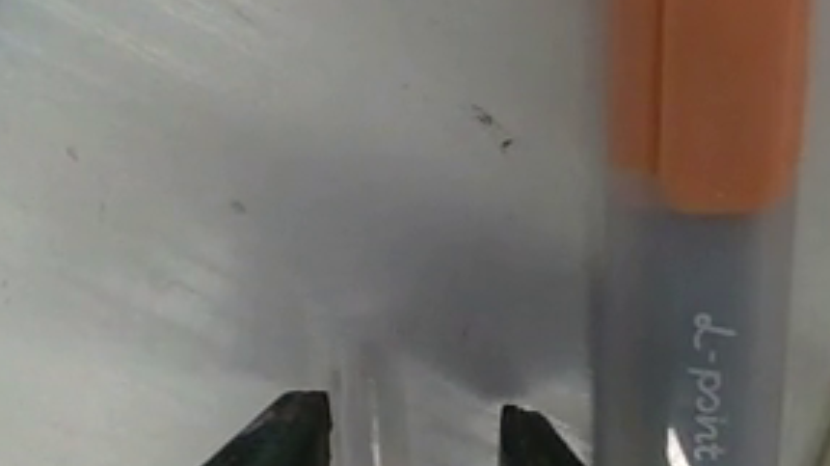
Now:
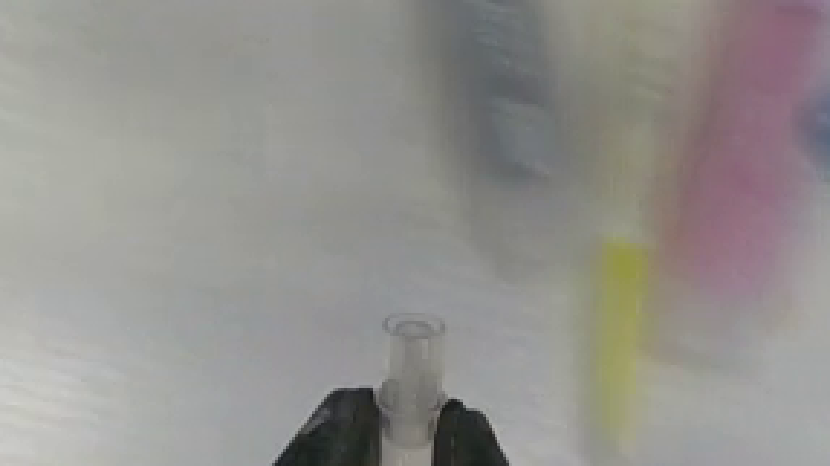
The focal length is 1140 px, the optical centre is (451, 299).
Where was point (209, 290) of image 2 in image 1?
out of view
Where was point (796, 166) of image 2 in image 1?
out of view
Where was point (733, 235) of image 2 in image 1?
out of view
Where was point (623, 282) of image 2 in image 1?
out of view
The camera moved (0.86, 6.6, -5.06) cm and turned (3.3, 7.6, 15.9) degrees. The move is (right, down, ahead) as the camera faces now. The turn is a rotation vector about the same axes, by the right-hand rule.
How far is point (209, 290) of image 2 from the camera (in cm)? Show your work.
In image 1: out of view, so can't triangulate
Estimated depth ≈ 22.0 cm
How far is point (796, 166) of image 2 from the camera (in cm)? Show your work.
In image 1: out of view, so can't triangulate
Estimated depth ≈ 24.4 cm
